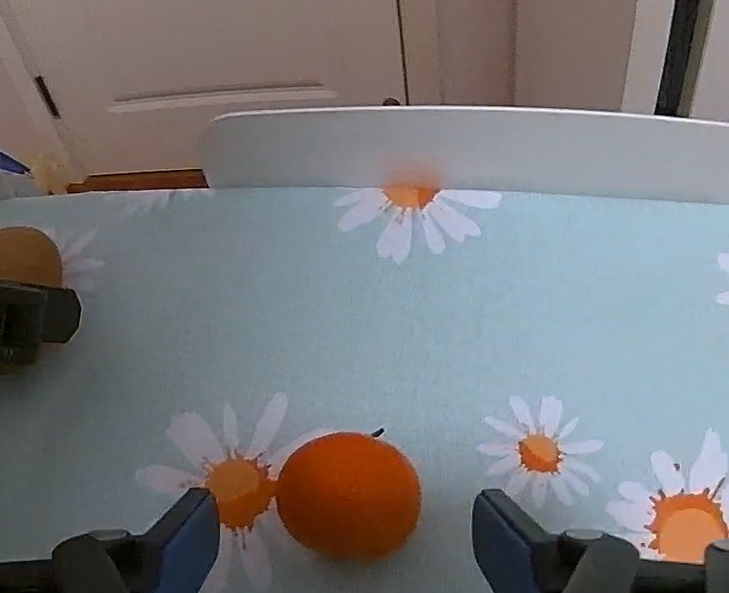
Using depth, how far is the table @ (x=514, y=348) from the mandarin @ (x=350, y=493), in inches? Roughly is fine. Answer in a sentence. The vector from the table @ (x=514, y=348) to the mandarin @ (x=350, y=493) has a length of 3 inches.
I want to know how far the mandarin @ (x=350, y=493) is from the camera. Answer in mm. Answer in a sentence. The range from the camera to the mandarin @ (x=350, y=493) is 160 millimeters.
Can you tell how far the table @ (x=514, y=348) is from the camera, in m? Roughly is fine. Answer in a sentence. Along the camera's viewing axis, the table @ (x=514, y=348) is 0.22 meters out.
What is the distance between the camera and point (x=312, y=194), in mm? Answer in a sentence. Seen from the camera, point (x=312, y=194) lies at a depth of 265 millimeters.
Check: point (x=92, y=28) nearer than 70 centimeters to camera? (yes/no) no
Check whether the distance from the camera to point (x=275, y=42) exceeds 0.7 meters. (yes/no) yes
